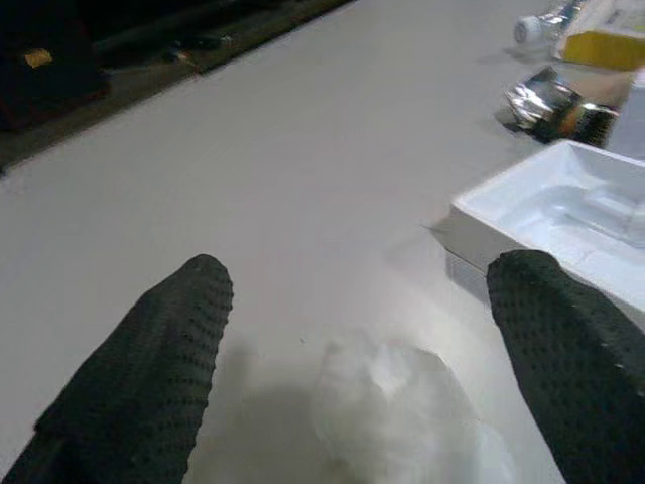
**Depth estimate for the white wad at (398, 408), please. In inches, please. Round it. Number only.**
6

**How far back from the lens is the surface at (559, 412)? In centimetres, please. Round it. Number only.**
7

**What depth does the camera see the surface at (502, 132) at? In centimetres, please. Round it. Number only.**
33

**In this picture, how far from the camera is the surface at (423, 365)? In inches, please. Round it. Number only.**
7

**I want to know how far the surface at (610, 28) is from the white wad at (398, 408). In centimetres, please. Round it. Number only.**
41

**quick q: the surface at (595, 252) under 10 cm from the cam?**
no

